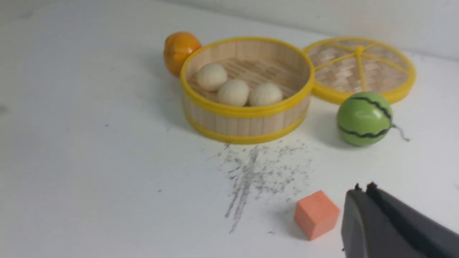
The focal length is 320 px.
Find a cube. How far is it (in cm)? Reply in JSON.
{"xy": [316, 211], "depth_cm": 36.5}
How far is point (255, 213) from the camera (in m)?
0.409
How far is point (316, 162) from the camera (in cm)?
47.1
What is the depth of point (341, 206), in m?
0.411
